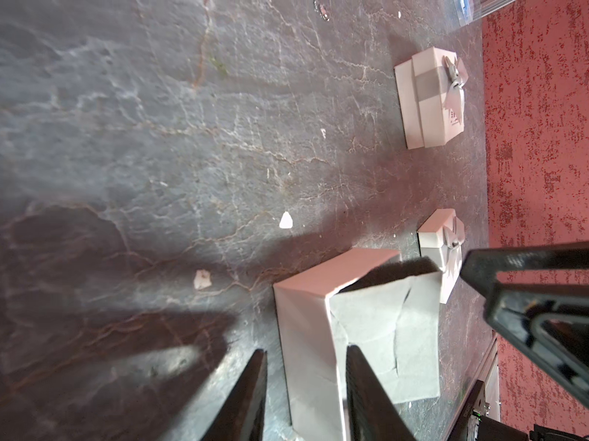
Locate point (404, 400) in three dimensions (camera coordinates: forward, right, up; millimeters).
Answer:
(126, 57, -87)

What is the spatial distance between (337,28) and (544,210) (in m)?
0.61

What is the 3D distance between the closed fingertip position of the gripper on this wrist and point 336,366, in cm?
1.3

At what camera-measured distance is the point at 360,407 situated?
0.231ft

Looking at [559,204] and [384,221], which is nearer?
[384,221]

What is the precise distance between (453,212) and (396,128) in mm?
128

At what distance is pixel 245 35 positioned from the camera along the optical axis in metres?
0.11

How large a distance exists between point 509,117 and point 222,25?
698 millimetres

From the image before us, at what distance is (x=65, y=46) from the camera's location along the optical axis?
73mm

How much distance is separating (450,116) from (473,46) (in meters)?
0.41

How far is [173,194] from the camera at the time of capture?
0.302 feet

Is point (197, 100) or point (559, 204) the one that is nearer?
point (197, 100)

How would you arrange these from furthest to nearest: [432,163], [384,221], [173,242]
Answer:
[432,163]
[384,221]
[173,242]

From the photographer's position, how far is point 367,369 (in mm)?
80

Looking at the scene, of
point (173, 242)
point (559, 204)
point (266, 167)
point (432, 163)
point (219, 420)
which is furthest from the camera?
point (559, 204)

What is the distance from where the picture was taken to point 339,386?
9.9 centimetres

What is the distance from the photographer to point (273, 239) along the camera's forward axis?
123 mm

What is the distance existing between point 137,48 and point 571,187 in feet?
2.37

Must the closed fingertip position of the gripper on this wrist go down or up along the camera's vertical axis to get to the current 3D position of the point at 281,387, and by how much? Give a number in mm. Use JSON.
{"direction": "down", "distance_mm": 28}

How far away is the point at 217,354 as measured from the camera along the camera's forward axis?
0.333ft

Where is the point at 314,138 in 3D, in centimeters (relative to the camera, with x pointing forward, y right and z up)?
(14.5, 1.2, 4.5)

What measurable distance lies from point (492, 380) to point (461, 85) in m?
0.57

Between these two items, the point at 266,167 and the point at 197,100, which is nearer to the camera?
the point at 197,100

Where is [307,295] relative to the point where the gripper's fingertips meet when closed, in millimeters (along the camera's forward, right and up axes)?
(9, 0, 20)

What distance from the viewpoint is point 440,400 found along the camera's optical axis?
284 mm

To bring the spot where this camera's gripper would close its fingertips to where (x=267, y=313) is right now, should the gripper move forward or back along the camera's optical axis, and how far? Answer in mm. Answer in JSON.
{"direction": "forward", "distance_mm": 23}

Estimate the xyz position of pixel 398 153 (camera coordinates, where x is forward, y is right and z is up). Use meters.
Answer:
(0.225, 0.096, 0.058)
